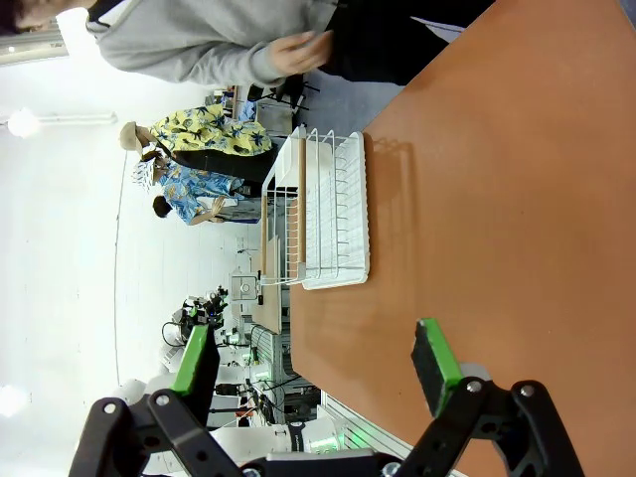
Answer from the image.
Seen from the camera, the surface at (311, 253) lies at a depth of 102.4 cm.
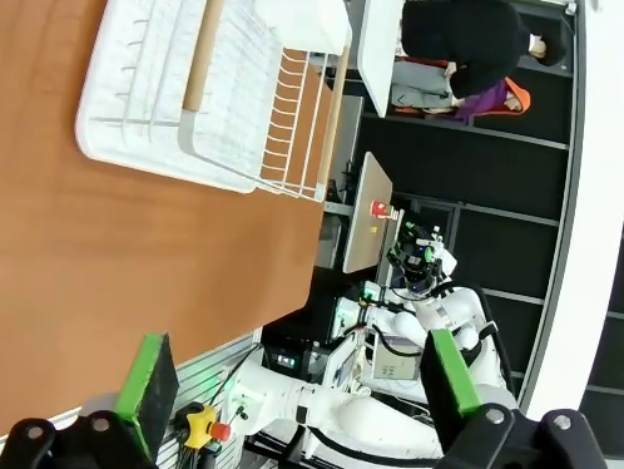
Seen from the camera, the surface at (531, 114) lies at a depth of 464.5 cm.
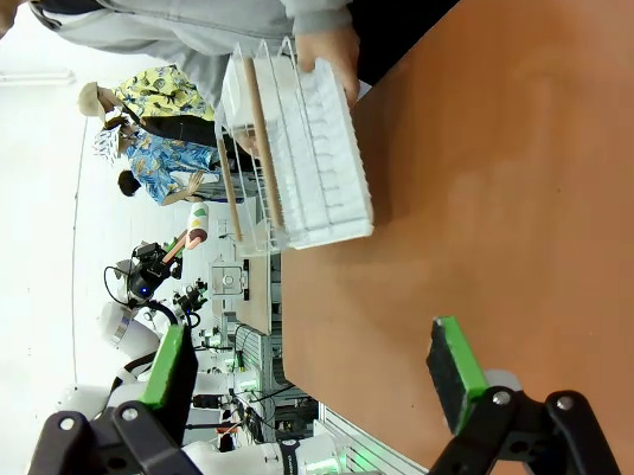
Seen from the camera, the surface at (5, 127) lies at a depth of 380.5 cm.
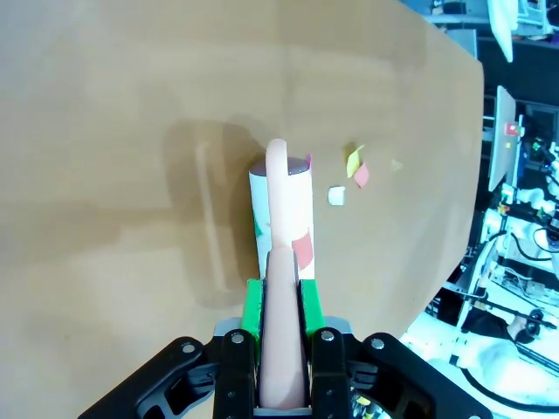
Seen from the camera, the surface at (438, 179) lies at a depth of 51.4 cm.
